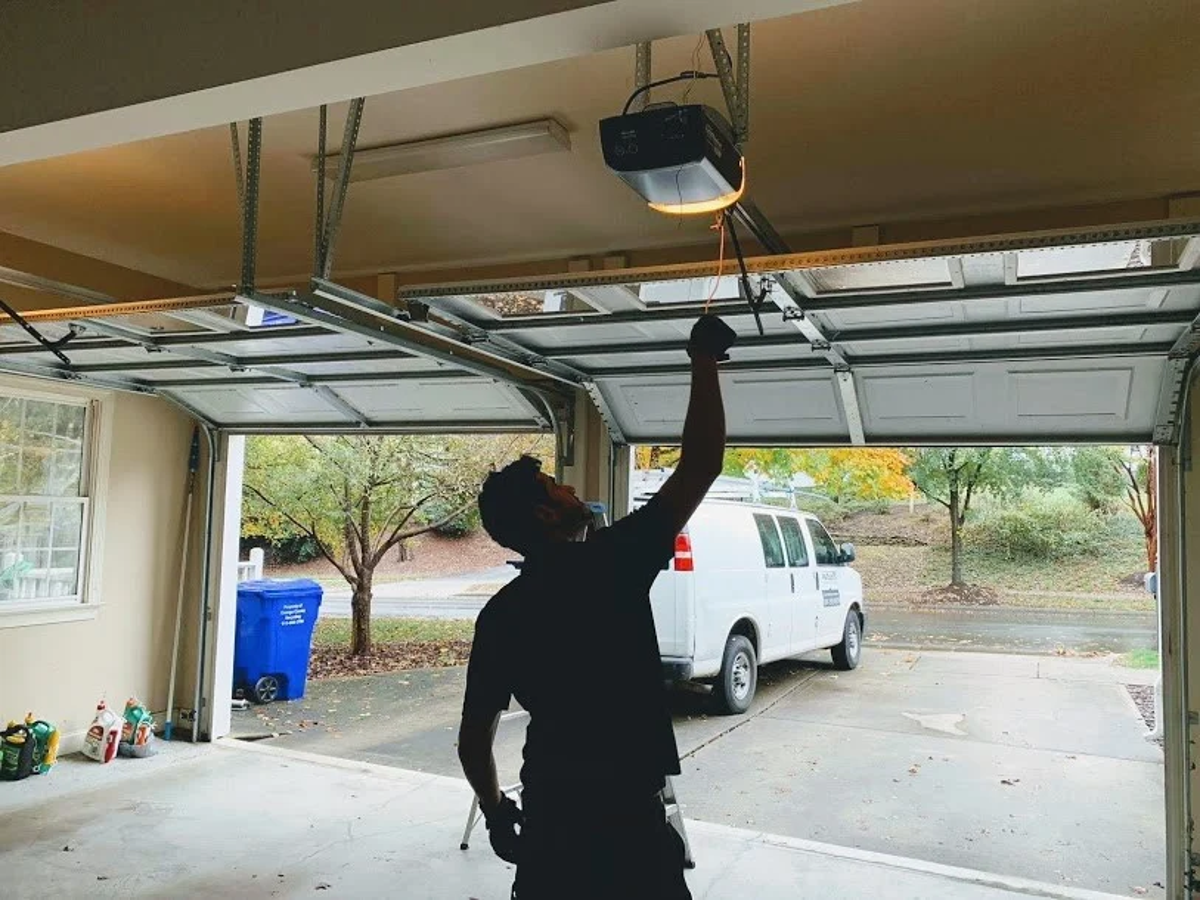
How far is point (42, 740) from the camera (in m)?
5.69
